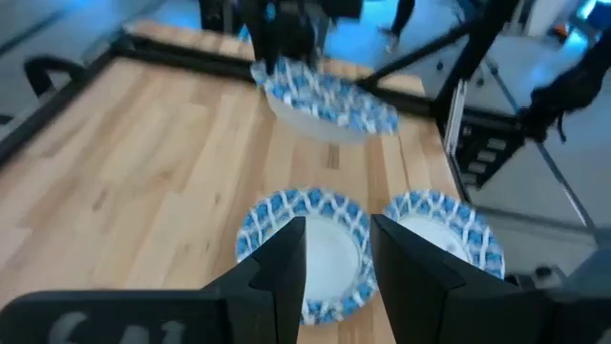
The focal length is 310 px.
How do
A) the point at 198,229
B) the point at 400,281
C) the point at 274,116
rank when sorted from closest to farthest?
the point at 400,281
the point at 198,229
the point at 274,116

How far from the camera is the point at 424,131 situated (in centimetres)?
69.3

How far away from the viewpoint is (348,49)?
2.826 m

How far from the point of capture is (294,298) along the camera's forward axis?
7.7 cm

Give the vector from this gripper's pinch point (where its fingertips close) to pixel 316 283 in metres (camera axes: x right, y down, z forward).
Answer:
(0.000, 0.116, 0.277)

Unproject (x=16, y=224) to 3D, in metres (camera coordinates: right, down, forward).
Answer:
(-0.369, 0.062, 0.387)

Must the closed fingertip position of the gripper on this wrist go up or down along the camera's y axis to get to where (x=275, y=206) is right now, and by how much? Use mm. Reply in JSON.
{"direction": "down", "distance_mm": 24}

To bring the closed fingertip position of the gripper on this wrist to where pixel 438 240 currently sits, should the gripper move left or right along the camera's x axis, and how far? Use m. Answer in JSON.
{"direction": "right", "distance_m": 0.198}

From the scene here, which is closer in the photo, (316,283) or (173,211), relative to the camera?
(316,283)

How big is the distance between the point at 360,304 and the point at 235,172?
11.21 inches

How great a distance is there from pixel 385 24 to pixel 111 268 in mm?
3529

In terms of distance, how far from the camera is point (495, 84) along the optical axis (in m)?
2.842

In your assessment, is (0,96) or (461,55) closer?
(461,55)

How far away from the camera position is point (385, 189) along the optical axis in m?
0.549

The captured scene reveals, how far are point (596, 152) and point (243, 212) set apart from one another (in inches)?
120.66

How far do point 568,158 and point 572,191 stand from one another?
1.312 feet

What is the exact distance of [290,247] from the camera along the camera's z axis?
3.06 inches

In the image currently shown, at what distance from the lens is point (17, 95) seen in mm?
1690

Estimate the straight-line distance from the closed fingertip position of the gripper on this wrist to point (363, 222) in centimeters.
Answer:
33.5

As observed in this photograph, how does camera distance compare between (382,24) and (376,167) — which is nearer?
(376,167)

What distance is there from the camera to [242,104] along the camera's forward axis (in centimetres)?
63.2

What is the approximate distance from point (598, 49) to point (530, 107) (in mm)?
157

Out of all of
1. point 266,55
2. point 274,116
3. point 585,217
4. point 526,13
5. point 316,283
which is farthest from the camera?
point 526,13

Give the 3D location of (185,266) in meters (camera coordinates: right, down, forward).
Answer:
(-0.156, 0.116, 0.392)

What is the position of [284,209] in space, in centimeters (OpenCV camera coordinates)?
(-3.4, 4.8, 43.1)

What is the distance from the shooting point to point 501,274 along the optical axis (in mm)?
421

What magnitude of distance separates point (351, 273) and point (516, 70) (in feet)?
12.042
